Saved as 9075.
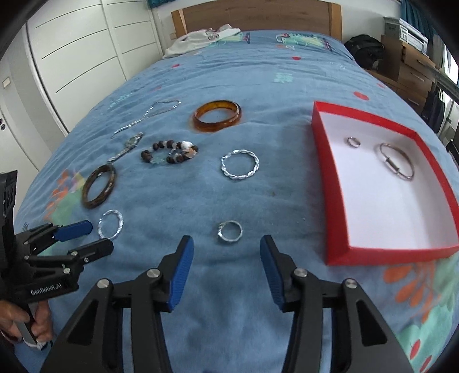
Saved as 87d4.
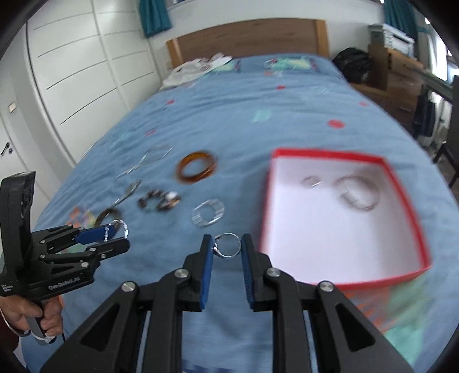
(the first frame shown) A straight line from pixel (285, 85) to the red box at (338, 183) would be 0.30 meters long.
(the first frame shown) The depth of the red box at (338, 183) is 0.11 meters.
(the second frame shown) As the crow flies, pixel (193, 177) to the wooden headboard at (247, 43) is 1.60 meters.
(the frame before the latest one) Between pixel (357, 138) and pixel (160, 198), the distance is 0.27 meters.
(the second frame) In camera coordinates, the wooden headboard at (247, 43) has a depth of 1.16 meters.
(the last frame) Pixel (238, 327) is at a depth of 0.14 meters.
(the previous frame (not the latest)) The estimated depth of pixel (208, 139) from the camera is 0.22 meters.
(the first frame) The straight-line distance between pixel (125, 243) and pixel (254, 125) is 0.21 meters.
